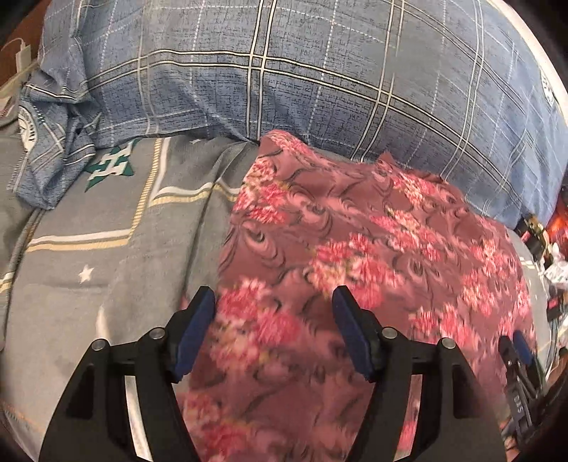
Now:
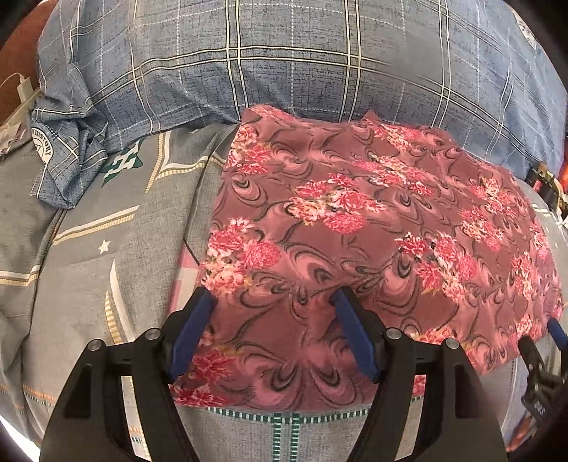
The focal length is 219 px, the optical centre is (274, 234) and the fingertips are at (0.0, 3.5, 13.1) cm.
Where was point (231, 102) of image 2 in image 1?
[243, 117]
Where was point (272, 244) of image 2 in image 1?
[289, 317]
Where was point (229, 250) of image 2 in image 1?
[241, 319]
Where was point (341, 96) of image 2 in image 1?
[361, 131]
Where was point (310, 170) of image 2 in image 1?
[329, 226]
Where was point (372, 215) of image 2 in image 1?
[390, 290]
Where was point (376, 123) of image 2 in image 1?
[394, 170]
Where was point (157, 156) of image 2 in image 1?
[151, 167]
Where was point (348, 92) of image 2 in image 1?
[369, 129]
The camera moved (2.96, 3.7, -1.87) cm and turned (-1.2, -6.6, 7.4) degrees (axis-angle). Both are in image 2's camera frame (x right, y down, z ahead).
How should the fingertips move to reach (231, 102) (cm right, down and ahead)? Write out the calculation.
Match in image 1: (243, 117)
Lens distortion: too large to triangulate
Depth by eye ≈ 25.1 cm
Right of the camera ≈ -5.7 cm
Down from the camera ≈ -17.5 cm
From the fingertips = (right, down, depth) - fingertips = (-5.7, -17.5, 25.1) - (0.0, 3.5, 13.1) = (-5.7, -21.0, 12.0) cm
Between the fingers? no
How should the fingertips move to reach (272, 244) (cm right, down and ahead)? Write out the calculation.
Match in image 1: (289, 317)
Lens distortion: small
With the camera's turn undone = (289, 317) rotated by (1.2, 6.6, -7.4) degrees = (325, 309)
Parallax in y = 309 - 244 = 65 px
Pixels from centre = 309 - 234 = 75 px
Depth = (focal length × move down - pixels from centre × move ahead) / parallax = (219 × 3.7 - 75 × (-1.87)) / 65 = (810.3 - (-140.25)) / 65 = 950.55 / 65 = 14.6 cm
Right of the camera = (x - centre x) × depth / focal length = (272 - 274) × 14.6 / 219 = -0.1 cm
Down from the camera = (y - centre y) × depth / focal length = (244 - 234) × 14.6 / 219 = 0.7 cm
From the fingertips = (right, down, depth) - fingertips = (-0.1, 0.7, 14.6) - (0.0, 3.5, 13.1) = (-0.1, -2.8, 1.5) cm
Between the fingers? no
